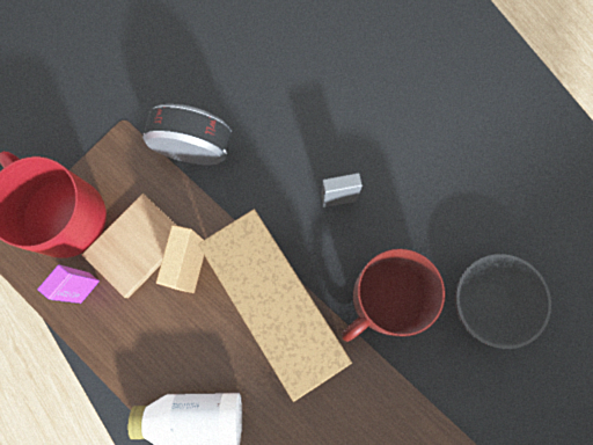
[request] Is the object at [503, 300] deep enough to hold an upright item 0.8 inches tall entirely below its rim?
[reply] yep
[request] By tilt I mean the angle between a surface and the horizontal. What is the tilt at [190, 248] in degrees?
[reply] 89 degrees
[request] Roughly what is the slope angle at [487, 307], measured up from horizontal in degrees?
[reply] 0 degrees
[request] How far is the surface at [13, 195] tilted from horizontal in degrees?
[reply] 90 degrees
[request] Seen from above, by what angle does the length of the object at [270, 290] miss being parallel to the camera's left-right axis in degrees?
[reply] 58 degrees
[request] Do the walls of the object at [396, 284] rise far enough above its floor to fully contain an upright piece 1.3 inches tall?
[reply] yep
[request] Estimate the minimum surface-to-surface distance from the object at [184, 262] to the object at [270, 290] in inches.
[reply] 0.4 inches
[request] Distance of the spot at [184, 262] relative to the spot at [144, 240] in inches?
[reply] 3.5 inches
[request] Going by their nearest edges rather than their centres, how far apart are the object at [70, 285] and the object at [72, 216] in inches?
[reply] 0.9 inches
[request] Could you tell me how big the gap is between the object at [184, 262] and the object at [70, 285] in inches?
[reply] 3.3 inches
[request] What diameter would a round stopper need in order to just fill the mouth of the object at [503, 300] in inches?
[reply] 3.3 inches
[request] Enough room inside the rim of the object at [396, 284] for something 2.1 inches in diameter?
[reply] yep
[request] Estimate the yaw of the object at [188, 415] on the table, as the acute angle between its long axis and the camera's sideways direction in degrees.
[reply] 1 degree
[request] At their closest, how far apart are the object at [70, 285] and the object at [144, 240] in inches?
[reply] 0.3 inches
